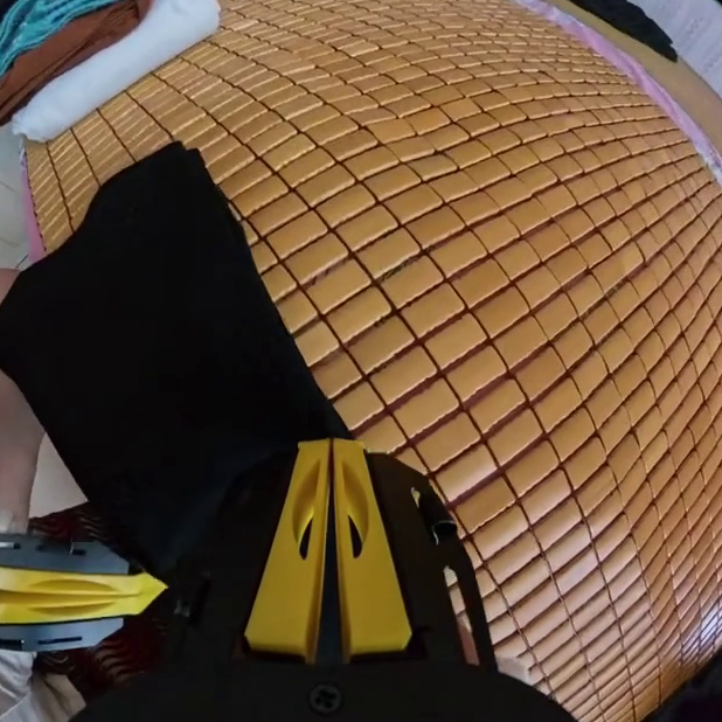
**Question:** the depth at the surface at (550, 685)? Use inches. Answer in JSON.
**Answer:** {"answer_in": 7.4}

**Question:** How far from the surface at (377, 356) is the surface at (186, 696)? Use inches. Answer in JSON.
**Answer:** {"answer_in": 9.0}

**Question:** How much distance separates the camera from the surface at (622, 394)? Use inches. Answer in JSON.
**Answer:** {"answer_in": 10.1}

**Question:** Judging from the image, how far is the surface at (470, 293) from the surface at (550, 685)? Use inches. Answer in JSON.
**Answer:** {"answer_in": 14.9}

